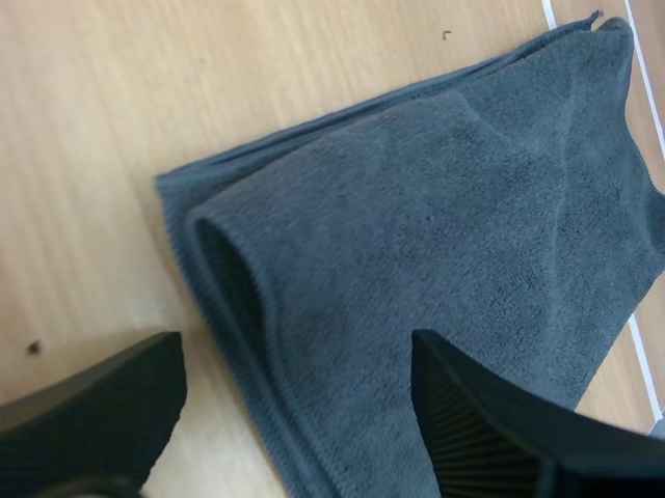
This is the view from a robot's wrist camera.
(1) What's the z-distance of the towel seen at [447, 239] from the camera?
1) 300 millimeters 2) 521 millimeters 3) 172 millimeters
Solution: 3)
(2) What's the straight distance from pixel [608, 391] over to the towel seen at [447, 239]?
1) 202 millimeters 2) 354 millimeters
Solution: 1)
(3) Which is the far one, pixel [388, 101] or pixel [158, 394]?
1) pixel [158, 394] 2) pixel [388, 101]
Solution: 2)
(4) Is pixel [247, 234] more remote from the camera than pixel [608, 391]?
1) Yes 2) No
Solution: 2)
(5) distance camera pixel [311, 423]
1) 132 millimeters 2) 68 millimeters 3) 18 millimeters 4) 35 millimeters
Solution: 1)
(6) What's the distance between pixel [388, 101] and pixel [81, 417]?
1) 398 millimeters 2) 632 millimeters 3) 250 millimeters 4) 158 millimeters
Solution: 4)
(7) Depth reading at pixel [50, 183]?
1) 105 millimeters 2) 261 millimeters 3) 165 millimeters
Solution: 1)
